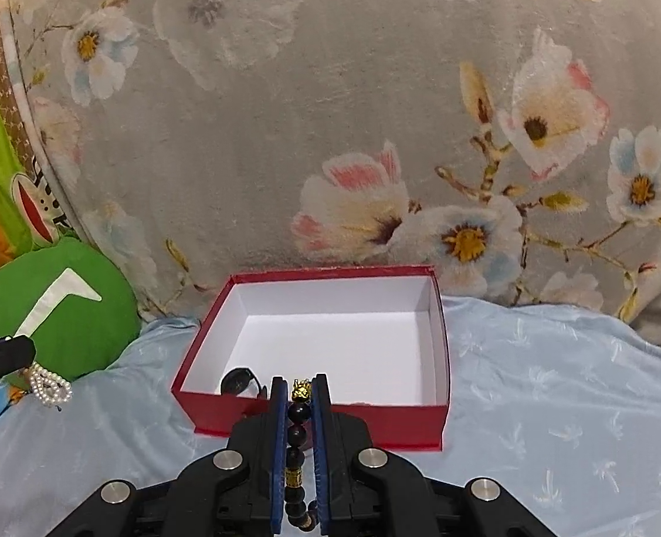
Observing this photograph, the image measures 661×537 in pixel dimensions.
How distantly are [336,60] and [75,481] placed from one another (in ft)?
2.106

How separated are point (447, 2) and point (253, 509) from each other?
481 mm

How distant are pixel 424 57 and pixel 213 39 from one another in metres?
0.267

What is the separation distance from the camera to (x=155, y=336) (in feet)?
2.081

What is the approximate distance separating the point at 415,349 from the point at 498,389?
0.449 feet

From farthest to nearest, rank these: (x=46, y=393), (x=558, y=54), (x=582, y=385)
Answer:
(x=582, y=385) > (x=558, y=54) > (x=46, y=393)

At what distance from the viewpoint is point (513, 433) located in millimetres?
376

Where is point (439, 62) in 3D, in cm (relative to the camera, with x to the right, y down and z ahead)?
(13.5, -25.0, 37.7)

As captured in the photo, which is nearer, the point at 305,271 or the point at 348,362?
the point at 348,362

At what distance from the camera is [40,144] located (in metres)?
0.503

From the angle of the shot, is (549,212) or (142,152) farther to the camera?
(142,152)

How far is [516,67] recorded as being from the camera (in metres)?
0.358

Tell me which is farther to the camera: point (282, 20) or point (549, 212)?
point (549, 212)

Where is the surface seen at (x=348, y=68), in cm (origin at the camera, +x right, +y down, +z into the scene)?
(2.6, -24.4, 39.7)

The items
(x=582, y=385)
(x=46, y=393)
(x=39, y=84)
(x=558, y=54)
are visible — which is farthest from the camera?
(x=39, y=84)

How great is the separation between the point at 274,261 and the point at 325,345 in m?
0.160

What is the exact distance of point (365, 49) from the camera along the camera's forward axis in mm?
380

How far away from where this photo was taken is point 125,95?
0.444m

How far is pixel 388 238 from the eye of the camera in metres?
0.532

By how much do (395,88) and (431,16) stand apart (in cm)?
10.8

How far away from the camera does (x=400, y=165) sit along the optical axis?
0.462 m

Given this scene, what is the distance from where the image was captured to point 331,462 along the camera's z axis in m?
0.073

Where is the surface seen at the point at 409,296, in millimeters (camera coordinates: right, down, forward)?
(124, 43, 562)
